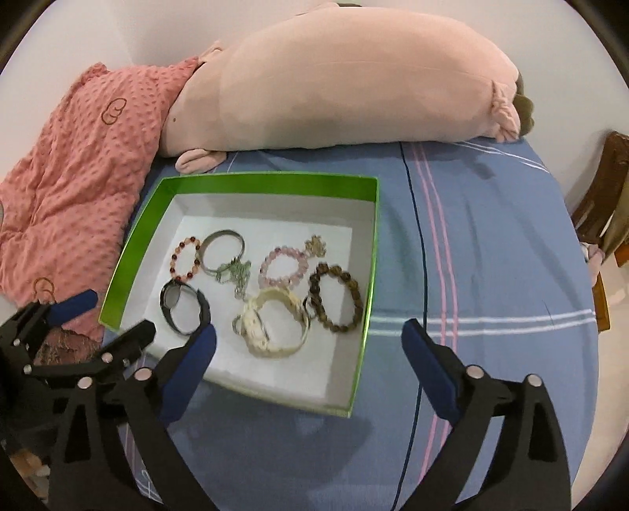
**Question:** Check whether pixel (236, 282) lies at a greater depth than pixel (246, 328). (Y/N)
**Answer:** Y.

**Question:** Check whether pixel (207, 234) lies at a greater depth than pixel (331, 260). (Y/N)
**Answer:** Y.

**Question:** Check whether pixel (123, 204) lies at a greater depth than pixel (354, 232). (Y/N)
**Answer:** Y.

